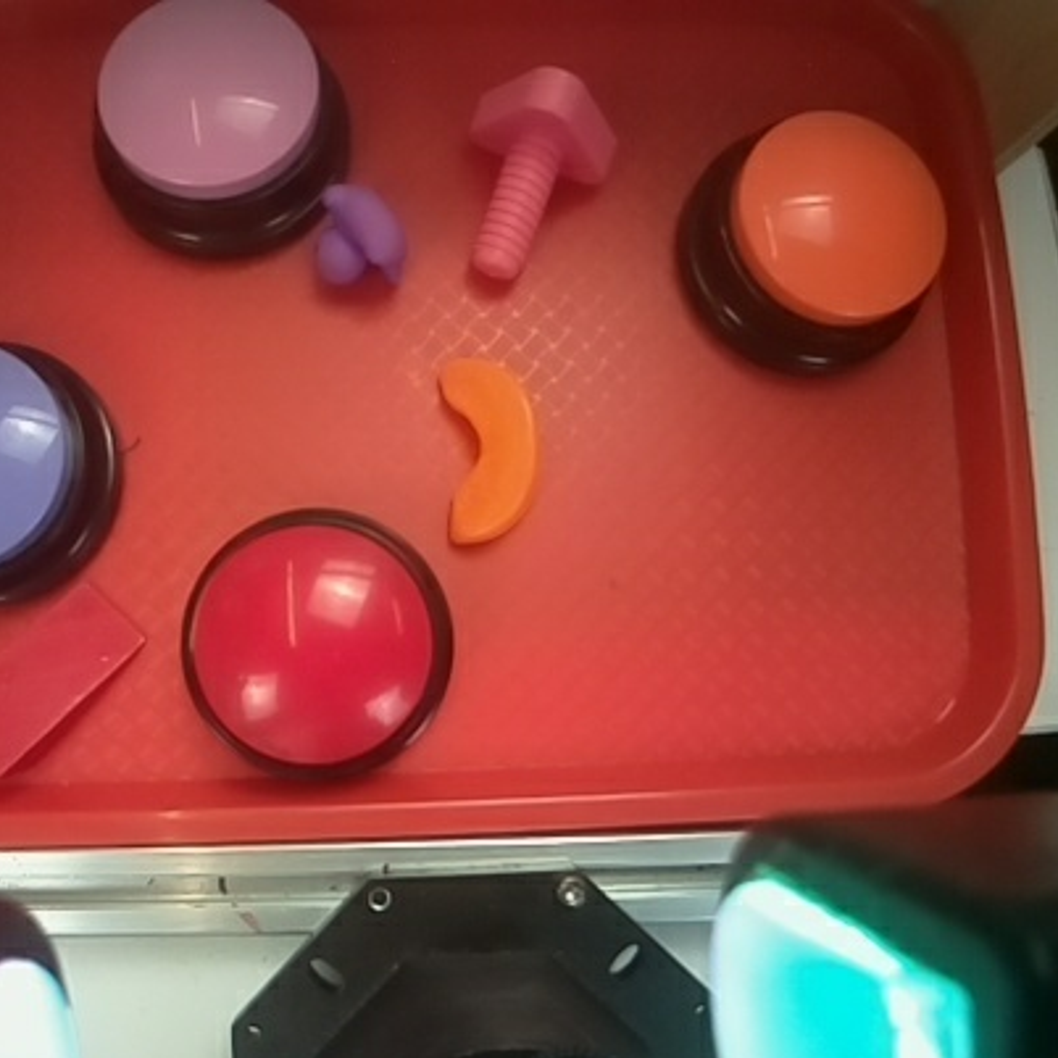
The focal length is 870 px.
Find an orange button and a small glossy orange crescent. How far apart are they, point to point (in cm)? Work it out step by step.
Orange button: pixel (822, 230), depth ~ 26.4 cm
Small glossy orange crescent: pixel (496, 448), depth ~ 28.0 cm
Difference in the image plane ~ 12.2 cm
Depth difference = 28.0 - 26.4 = 1.6 cm
Distance = sqrt(difference in the image plane**2 + depth difference**2) = sqrt(12.2**2 + 1.6**2) = 12.3 cm
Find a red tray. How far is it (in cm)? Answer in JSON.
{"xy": [709, 659], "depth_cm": 29.2}
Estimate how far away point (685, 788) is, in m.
0.285
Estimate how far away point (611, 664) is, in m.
0.291
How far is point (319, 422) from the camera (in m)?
0.292
